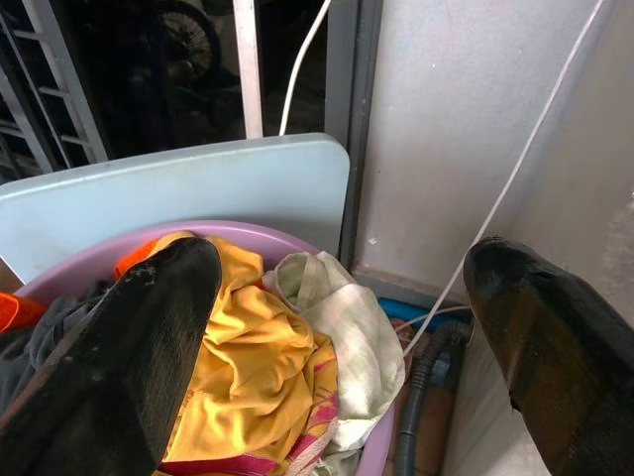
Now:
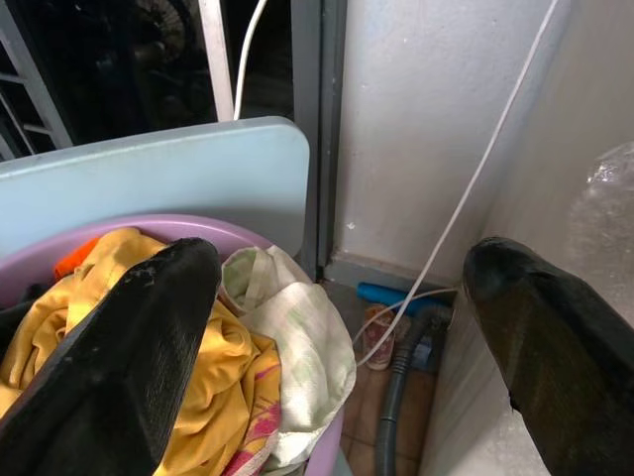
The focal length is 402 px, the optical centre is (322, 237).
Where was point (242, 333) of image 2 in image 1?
[306, 327]
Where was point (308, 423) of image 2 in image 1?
[365, 412]
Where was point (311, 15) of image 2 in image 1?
[346, 40]
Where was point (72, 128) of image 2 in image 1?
[107, 140]
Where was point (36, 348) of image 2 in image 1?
hidden
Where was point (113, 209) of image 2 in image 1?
[169, 214]
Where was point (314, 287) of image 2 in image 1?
[365, 289]
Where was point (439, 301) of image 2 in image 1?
[458, 318]
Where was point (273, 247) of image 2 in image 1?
[323, 253]
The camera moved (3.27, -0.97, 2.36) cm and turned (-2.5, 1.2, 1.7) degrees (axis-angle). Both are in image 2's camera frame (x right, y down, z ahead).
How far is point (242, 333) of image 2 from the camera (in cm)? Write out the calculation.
Match in image 1: (306, 327)
Lens distortion: small
Without the rotation = (306, 327) rotated by (2.5, -1.2, -1.7) degrees = (300, 309)
Disparity in x = 300 − 242 = 58 px
Pixels from centre = 300 − 322 = -22 px
Depth = (focal length × move right − pixels from centre × move ahead) / disparity = (402 × 3.27 − (-22) × 2.36) / 58 = (1314.54 − (-51.92)) / 58 = 1366.46 / 58 = 23.6 cm
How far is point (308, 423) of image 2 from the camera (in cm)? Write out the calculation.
Match in image 1: (365, 412)
Lens distortion: small
Without the rotation = (365, 412) rotated by (2.5, -1.2, -1.7) degrees = (361, 390)
Disparity in x = 361 − 308 = 53 px
Pixels from centre = 361 − 322 = 39 px
Depth = (focal length × move right − pixels from centre × move ahead) / disparity = (402 × 3.27 − 39 × 2.36) / 53 = (1314.54 − 92.04) / 53 = 1222.5 / 53 = 23.1 cm
